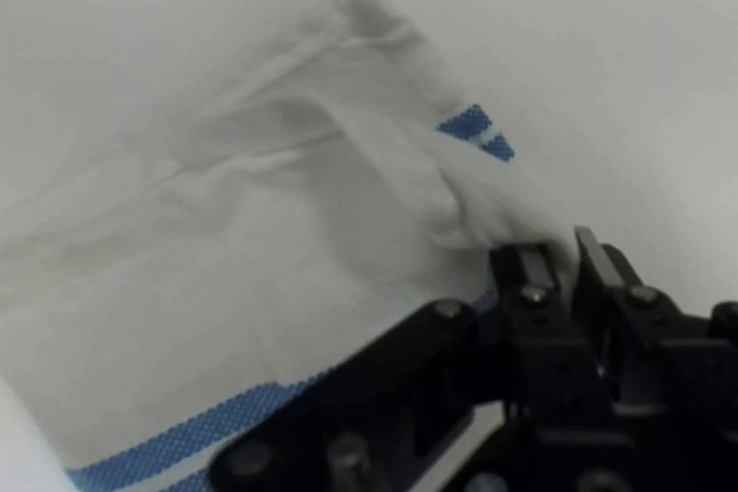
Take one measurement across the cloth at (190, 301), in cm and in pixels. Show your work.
True size ≈ 18.7 cm
Opposite edges: (27, 407), (484, 112)
Size in pixels = sqrt((484 - 27)^2 + (407 - 112)^2) = 544 px
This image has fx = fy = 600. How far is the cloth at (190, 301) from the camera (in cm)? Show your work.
Depth = focal length * true size / size in pixels = 600 * 18.7 / 544 = 20.6 cm
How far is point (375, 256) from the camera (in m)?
0.210
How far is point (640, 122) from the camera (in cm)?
23.8
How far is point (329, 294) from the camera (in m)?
0.210
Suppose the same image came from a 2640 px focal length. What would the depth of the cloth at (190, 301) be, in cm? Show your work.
Depth = focal length * true size / size in pixels = 2640 * 18.7 / 544 = 90.8 cm
